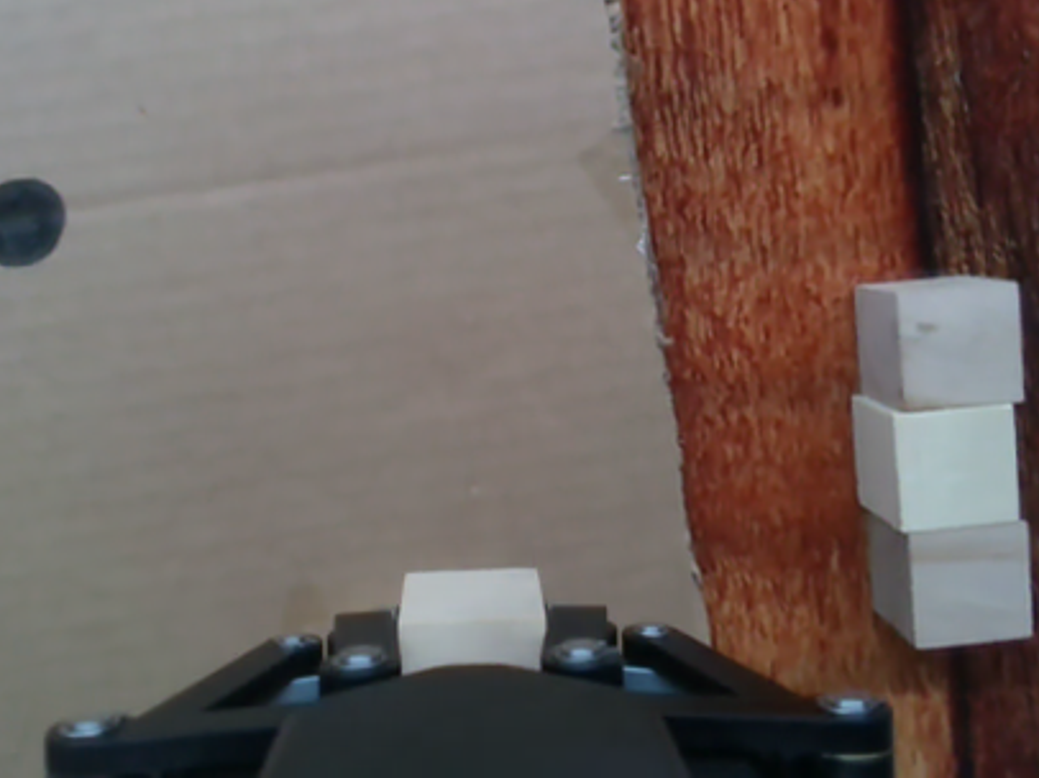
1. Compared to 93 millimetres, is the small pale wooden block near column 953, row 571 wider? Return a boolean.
False
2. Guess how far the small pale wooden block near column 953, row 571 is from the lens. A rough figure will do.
288 millimetres
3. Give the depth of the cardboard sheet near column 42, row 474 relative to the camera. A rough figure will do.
299 millimetres
